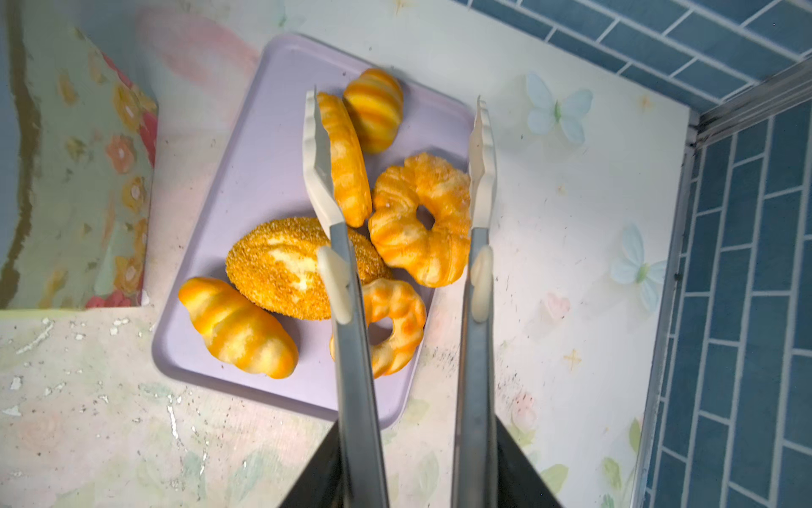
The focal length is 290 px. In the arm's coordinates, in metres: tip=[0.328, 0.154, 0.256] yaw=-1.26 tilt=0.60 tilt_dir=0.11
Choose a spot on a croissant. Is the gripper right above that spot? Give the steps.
Croissant: at (347, 158)
Going straight down, the gripper lands at: (383, 340)
Offset right in the image: about -0.038 m
Offset up in the image: about 0.171 m
Image right, in the arm's axes = (cos(yaw), sin(yaw)) = (cos(-1.26), sin(-1.26)) = (0.306, -0.952)
Image up, in the arm's axes = (-sin(yaw), cos(yaw)) = (0.952, 0.306)
Move = offset right * image right + offset up * image up = -0.038 * (0.306, -0.952) + 0.171 * (0.952, 0.306) = (0.151, 0.089) m
Target = tip + move = (0.328, 0.154) + (0.151, 0.089) = (0.479, 0.243) m
Length of the move = sqrt(0.151^2 + 0.089^2) = 0.175 m
Lined up (within 0.02 m)? 0.175 >= 0.02, so no
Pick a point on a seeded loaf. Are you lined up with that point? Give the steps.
Seeded loaf: at (281, 268)
Going straight down, the gripper lands at: (383, 340)
Offset right in the image: about -0.098 m
Offset up in the image: about 0.069 m
Image right, in the arm's axes = (cos(yaw), sin(yaw)) = (cos(-1.26), sin(-1.26)) = (0.306, -0.952)
Image up, in the arm's axes = (-sin(yaw), cos(yaw)) = (0.952, 0.306)
Move = offset right * image right + offset up * image up = -0.098 * (0.306, -0.952) + 0.069 * (0.952, 0.306) = (0.036, 0.114) m
Target = tip + move = (0.328, 0.154) + (0.036, 0.114) = (0.364, 0.268) m
Length of the move = sqrt(0.036^2 + 0.114^2) = 0.120 m
Lined up (within 0.02 m)? 0.120 >= 0.02, so no
